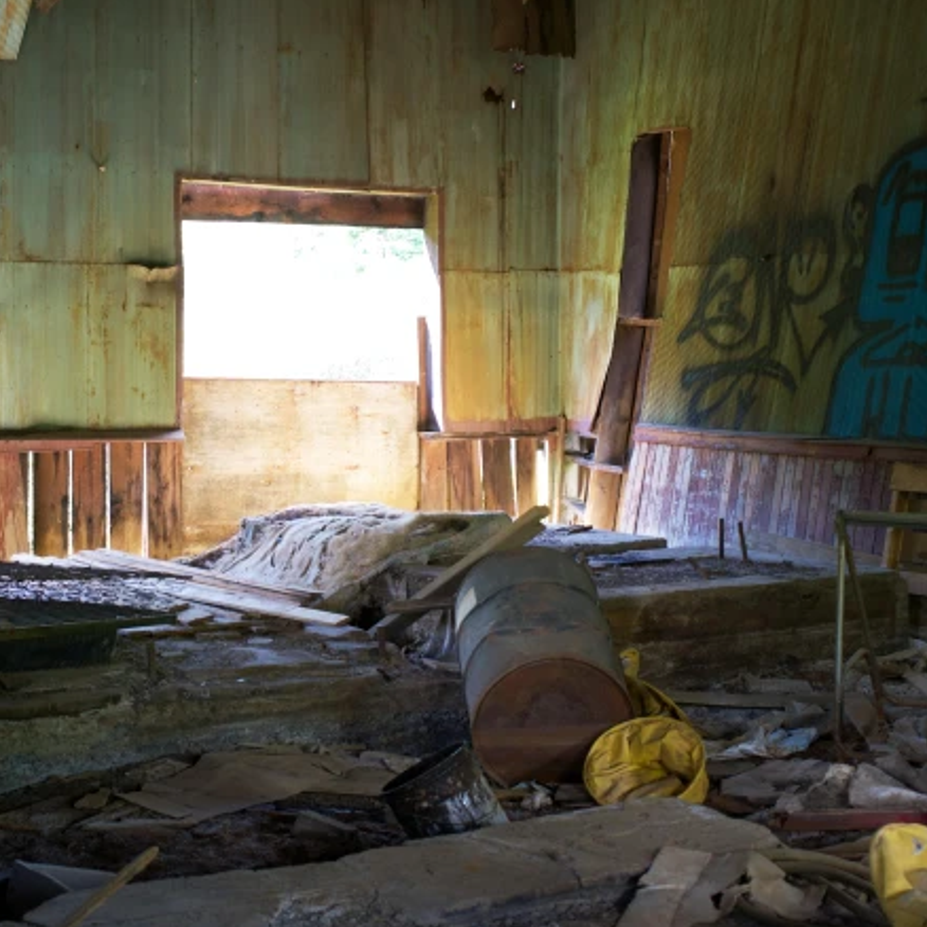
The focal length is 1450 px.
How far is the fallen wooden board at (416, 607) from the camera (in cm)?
757.0
